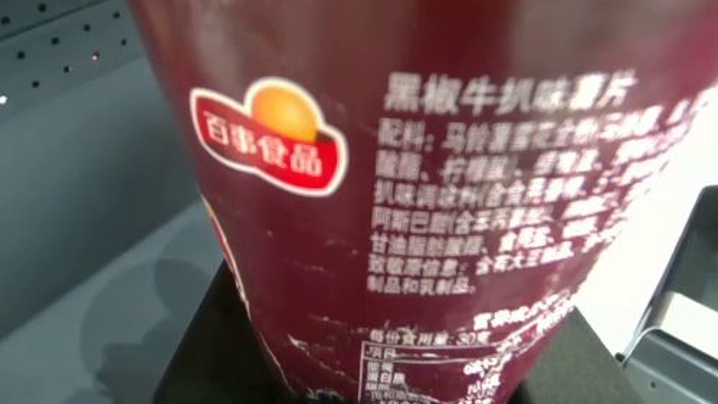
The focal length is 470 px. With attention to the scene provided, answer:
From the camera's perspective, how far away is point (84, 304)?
0.757ft

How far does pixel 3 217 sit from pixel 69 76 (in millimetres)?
123

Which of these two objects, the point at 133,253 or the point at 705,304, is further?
the point at 705,304

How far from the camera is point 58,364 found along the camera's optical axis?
0.690 feet

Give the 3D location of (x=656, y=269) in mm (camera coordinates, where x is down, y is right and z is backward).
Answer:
(72, 316, -514)

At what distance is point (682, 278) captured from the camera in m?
0.454

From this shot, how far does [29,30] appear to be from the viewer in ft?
0.956

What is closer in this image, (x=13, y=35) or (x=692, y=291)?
(x=13, y=35)

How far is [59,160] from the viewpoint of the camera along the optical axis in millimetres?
281

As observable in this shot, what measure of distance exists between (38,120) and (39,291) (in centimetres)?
13.0

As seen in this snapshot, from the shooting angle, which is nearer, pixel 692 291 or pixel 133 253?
pixel 133 253

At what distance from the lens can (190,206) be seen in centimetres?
28.4

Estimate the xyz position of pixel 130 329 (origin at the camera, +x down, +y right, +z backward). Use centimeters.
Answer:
(6.5, -11.5, -22.9)

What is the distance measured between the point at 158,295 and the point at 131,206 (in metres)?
0.063

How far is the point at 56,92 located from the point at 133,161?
0.288 ft

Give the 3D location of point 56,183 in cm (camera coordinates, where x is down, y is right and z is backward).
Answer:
(-1.1, -18.1, -27.0)

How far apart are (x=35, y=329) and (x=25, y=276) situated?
0.032m

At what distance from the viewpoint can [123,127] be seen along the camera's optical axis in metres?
0.311

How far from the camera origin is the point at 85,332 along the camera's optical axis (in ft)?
0.730

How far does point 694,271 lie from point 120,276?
0.494 m

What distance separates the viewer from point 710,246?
1.563 ft
